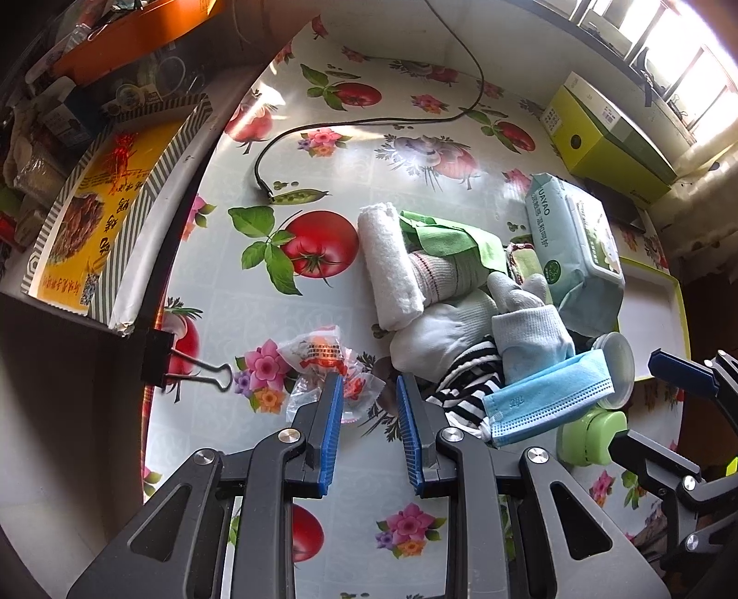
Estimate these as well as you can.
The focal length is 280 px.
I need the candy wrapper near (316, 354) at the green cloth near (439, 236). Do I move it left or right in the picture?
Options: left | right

right

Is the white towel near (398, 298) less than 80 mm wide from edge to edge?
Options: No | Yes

Yes

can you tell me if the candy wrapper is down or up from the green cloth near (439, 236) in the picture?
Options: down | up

down

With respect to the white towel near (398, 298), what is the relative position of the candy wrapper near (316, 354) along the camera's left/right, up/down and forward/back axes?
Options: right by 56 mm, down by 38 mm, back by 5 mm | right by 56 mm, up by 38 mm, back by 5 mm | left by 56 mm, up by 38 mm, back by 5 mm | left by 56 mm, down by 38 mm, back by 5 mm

left by 56 mm, down by 38 mm, back by 5 mm

